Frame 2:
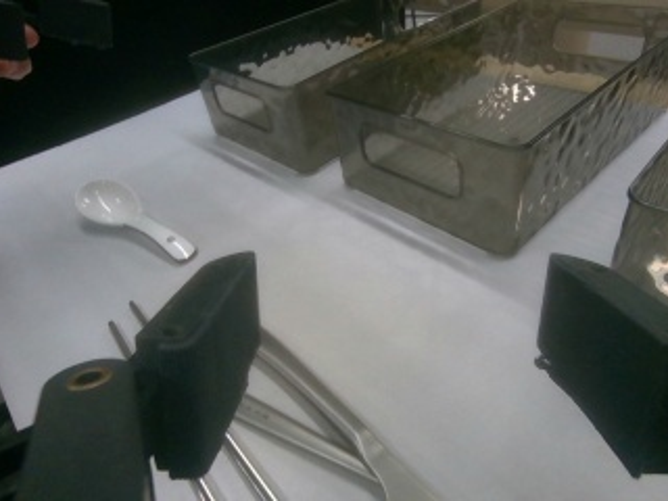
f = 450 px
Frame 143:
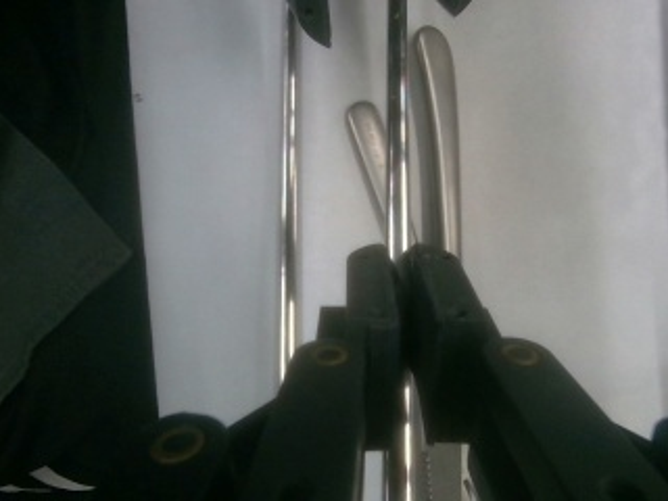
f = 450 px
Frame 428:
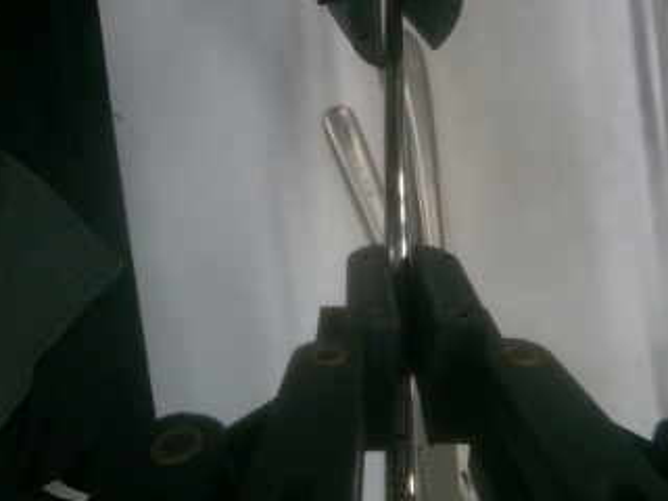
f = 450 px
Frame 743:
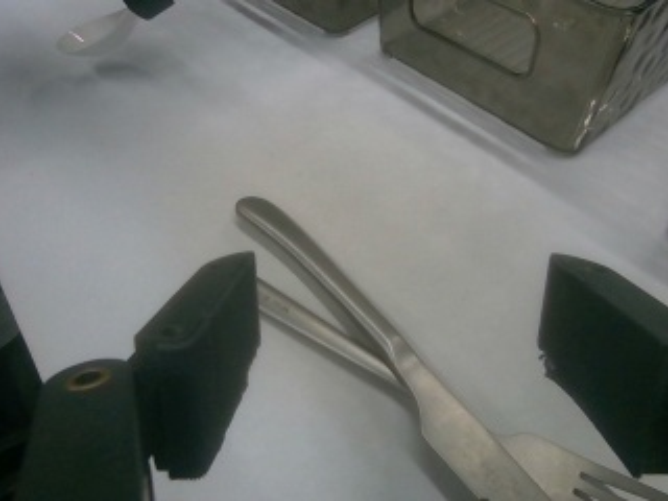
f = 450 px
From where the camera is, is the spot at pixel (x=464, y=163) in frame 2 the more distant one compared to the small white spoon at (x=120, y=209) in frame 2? No
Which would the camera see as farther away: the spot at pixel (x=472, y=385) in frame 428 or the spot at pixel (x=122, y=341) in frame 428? The spot at pixel (x=122, y=341) in frame 428
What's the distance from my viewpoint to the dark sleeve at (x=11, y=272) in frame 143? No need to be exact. About 209 mm
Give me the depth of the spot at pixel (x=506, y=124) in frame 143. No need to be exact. About 187 mm
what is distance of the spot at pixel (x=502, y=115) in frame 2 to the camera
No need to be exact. About 403 mm
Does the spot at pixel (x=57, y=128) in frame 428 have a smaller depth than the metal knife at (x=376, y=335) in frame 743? No
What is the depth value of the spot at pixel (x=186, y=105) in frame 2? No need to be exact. About 534 mm
